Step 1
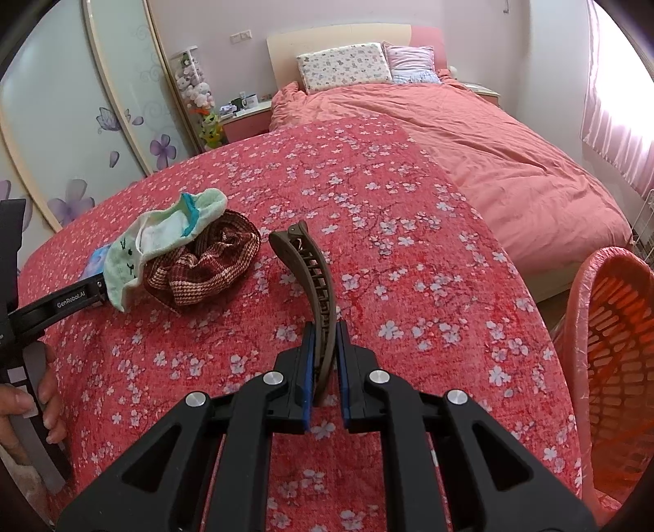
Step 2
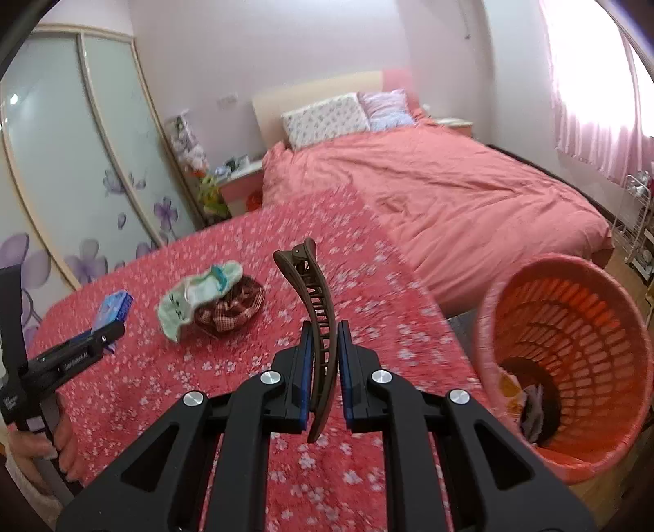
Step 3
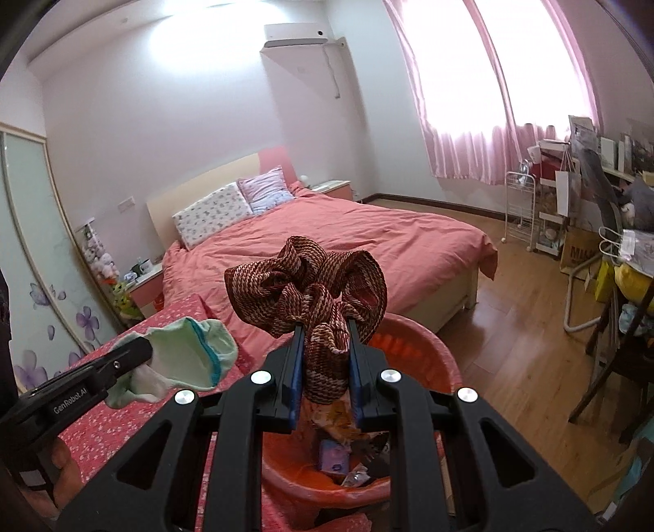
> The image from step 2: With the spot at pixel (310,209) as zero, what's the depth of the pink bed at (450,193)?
about 17.8 inches
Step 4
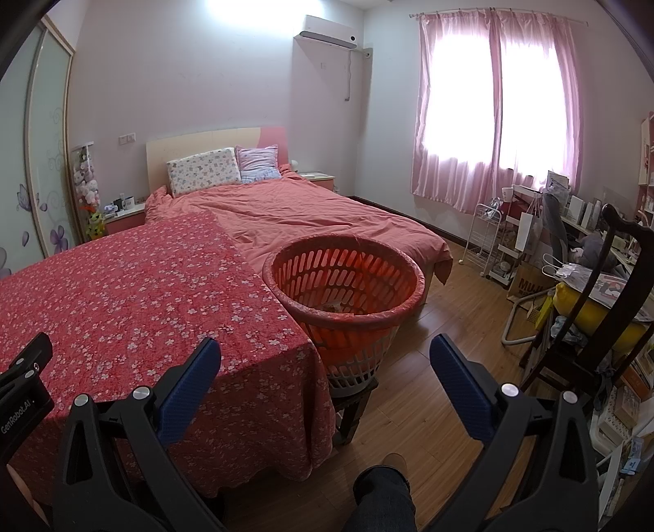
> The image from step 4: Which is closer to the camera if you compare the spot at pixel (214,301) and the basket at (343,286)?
the spot at pixel (214,301)
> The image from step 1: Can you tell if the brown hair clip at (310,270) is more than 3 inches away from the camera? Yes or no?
yes
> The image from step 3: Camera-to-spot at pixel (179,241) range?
about 78.0 inches
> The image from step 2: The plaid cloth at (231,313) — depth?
about 9.9 inches
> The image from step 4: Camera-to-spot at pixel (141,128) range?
about 62.8 inches
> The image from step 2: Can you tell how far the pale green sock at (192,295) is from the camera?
about 10.2 inches
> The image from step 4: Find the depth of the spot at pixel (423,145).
about 91.3 inches
